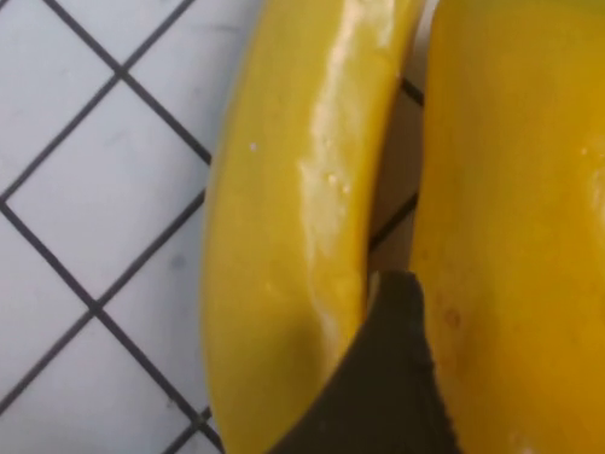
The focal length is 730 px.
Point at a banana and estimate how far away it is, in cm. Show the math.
Position in the image: (306, 178)
Edges: (222, 141), (376, 172)
Apparent size = √((376 − 222)² + (172 − 141)²) = 157 px
Actual size ≈ 3.3 cm
Depth = focal length × actual size ÷ apparent size = 730 × 3.3 ÷ 157 = 15.3 cm
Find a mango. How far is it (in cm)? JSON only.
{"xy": [565, 238], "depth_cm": 10.6}
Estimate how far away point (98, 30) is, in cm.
19.7
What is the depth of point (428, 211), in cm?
12.8
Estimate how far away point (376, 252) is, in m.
0.18
